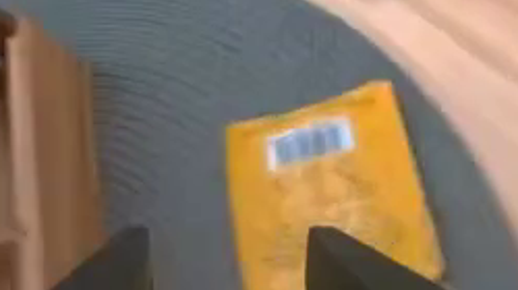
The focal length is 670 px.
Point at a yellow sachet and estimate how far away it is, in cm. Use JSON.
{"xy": [322, 160], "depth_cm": 23.1}
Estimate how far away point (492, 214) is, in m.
0.213
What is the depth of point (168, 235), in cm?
25.7
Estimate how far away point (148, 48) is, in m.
0.285
